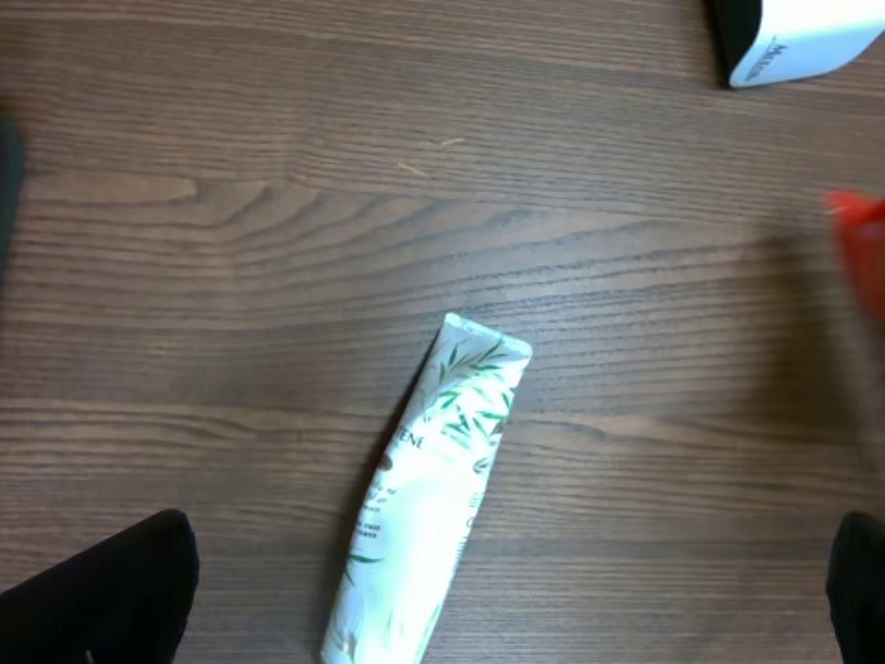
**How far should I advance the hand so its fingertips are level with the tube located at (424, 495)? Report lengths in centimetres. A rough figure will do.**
Estimated 16 centimetres.

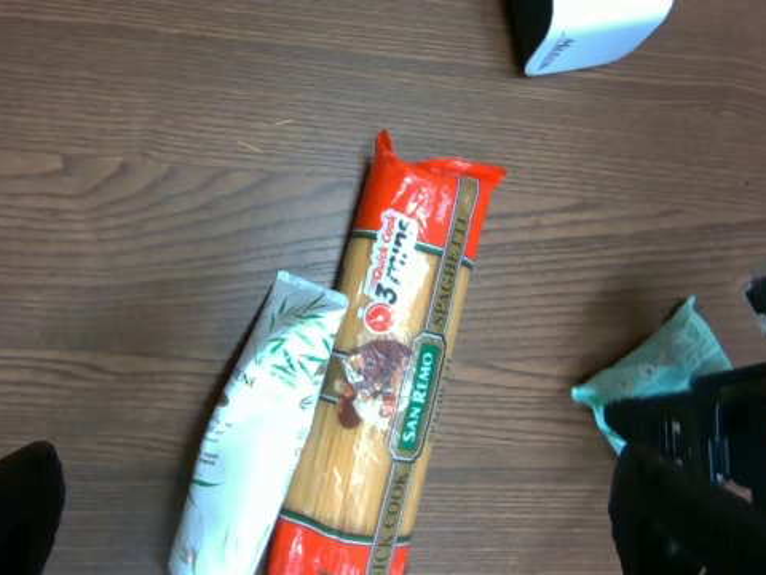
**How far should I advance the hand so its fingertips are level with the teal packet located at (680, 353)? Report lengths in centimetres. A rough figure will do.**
Estimated 23 centimetres.

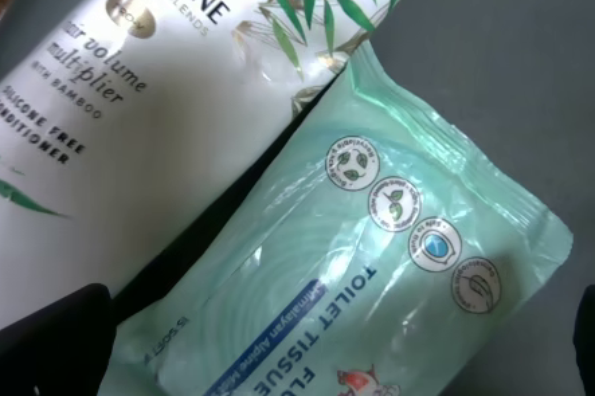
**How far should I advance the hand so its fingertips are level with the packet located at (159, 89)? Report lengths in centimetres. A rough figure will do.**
Estimated 3 centimetres.

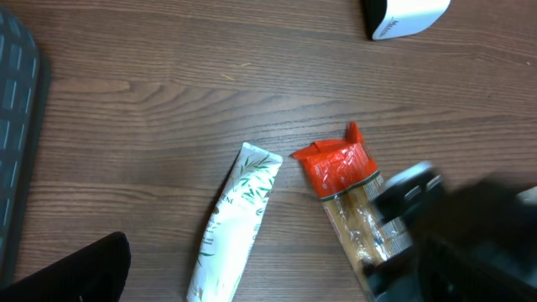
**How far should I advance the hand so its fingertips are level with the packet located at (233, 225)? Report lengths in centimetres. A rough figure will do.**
Estimated 16 centimetres.

